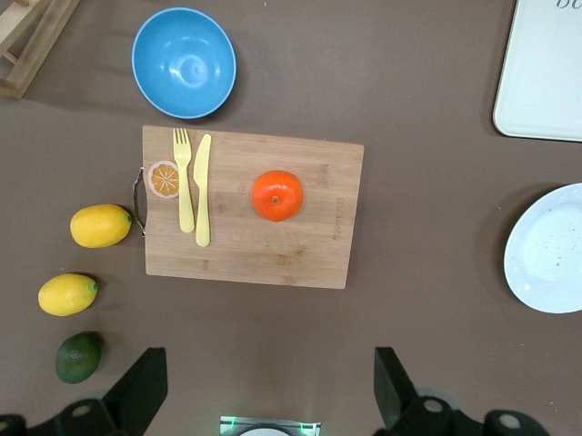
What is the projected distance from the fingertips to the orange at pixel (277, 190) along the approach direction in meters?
Approximately 0.327 meters.
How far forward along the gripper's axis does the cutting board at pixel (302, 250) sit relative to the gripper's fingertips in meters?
Looks like 0.406 meters.
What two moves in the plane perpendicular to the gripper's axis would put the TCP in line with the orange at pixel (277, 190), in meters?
You'd move 0.012 meters left and 0.077 meters up.
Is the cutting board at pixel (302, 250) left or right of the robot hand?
Right!
